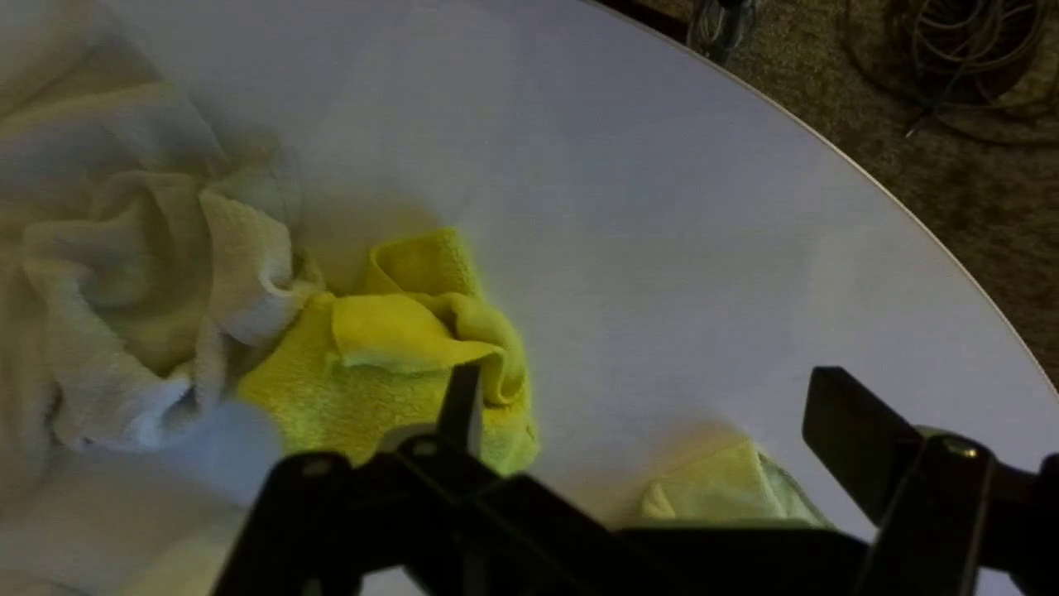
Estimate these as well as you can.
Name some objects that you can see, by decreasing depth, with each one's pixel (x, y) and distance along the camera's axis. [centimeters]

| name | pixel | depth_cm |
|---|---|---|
| coiled cable | [959, 58] | 102.0 |
| yellow cloth | [735, 482] | 36.9 |
| white towel | [142, 271] | 33.4 |
| yellow cloth | [351, 371] | 28.9 |

